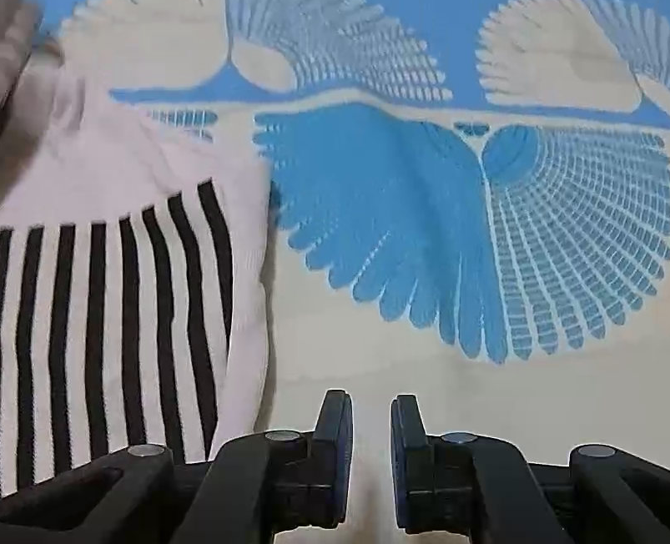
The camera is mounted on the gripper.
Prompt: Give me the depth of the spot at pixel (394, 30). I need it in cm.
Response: Approx. 39.8 centimetres

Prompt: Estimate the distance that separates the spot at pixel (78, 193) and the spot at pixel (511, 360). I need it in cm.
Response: Approx. 22.1 centimetres

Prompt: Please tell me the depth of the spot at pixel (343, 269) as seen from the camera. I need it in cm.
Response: Approx. 29.6 centimetres

